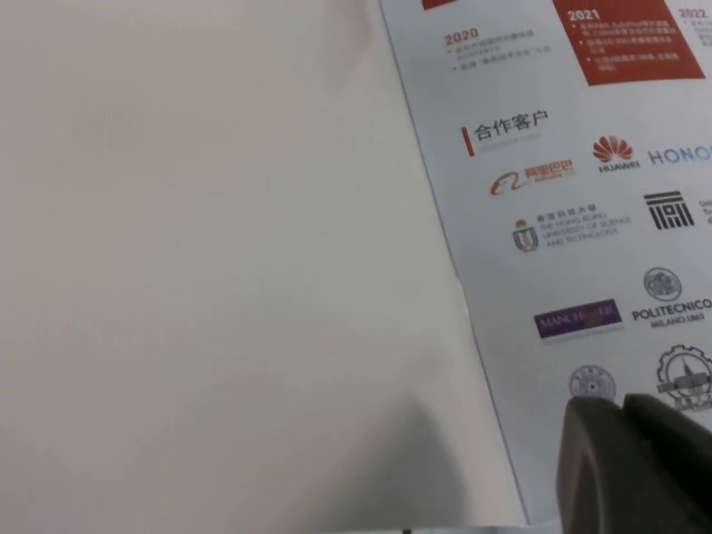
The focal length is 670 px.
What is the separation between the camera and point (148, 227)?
0.813 ft

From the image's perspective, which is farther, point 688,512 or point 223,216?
point 223,216

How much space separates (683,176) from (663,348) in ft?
0.24

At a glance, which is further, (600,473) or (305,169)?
(305,169)

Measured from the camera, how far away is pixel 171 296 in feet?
0.77

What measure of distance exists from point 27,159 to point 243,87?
8.9cm

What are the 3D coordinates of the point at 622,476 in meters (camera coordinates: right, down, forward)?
(0.034, 0.025, 0.084)

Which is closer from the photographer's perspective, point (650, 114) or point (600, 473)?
point (600, 473)

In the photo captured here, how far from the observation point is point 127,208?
10.04 inches

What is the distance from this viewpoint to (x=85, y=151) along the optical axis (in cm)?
26.4

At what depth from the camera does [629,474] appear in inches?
3.33

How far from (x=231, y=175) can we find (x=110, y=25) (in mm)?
100

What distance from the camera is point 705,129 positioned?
25.8 cm

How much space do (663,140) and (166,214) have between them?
18.8 centimetres

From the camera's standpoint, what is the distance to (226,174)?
260mm

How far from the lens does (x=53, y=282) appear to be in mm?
236

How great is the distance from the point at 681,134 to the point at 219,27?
0.20m

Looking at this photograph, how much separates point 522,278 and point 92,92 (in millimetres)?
188

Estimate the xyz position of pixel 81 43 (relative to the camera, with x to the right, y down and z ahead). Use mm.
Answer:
(-117, -100, 293)

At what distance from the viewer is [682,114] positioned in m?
0.26

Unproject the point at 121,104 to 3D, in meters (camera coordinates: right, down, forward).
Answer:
(-0.094, -0.070, 0.276)
